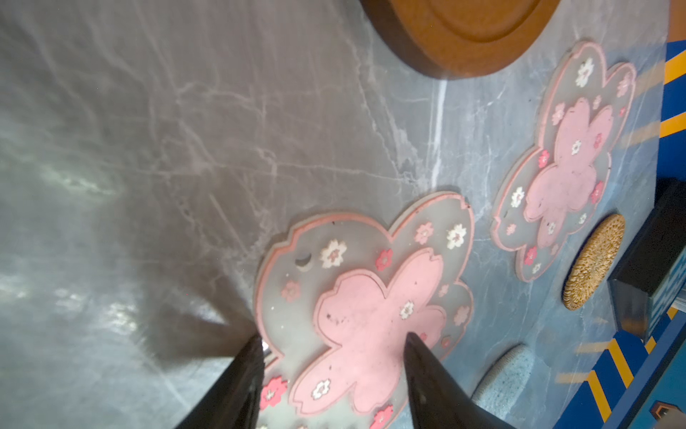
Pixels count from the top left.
Q1. Tell me the distance from the camera to the rattan coaster at (593, 260). I need it in inches. A rough figure will do. Just the number.
A1. 10

Q2. Tell me the distance from the camera to point (310, 45). I need it in inches. A rough figure will do. Just the number.
A2. 3

Q3. Tell me the distance from the camera to point (496, 194). I need it in inches. A rough figure will do. Just the number.
A3. 6

Q4. Tell me the distance from the camera to point (481, 166). I need it in inches. A rough figure will do. Just the number.
A4. 5

Q5. Tell me the distance from the camera to the disc at (463, 33). I need it in inches. A rough figure will do. Just the number.
A5. 3

Q6. Tell me the distance from the camera to point (97, 108). I need it in inches. A rough figure will do. Just the number.
A6. 2

Q7. Would you say the table at (185, 148) lies more than 5.9 inches from where the camera is? (yes/no)
A7. No

Q8. Which is nearer to us in this shot, point (181, 165) or point (503, 137)?
A8. point (181, 165)

